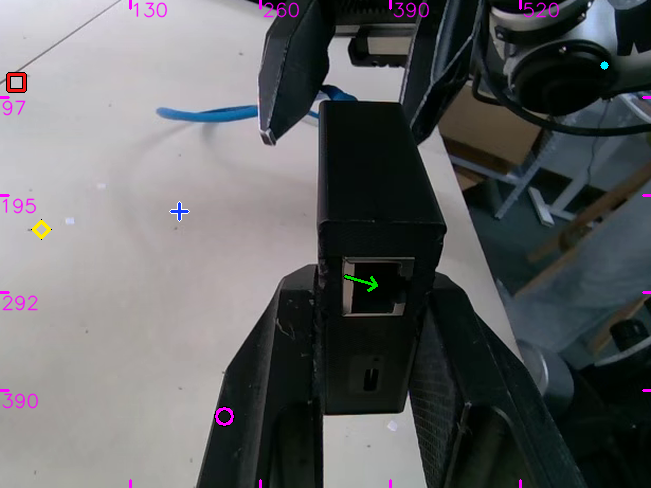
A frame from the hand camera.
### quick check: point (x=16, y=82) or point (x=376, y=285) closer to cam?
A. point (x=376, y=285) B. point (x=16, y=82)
A

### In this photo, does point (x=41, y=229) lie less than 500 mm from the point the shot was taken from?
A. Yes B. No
A

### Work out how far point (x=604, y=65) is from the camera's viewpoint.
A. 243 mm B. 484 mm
A

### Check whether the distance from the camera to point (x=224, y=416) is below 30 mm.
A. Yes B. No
B

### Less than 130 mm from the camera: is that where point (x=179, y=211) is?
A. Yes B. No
B

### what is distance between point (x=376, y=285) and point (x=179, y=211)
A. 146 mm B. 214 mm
B

